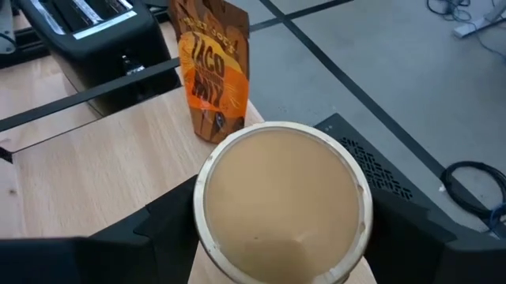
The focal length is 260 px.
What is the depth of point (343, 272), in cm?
7.3
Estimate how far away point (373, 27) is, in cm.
181.5
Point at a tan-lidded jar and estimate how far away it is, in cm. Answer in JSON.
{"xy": [281, 202], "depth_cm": 8.8}
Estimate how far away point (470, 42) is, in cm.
173.9
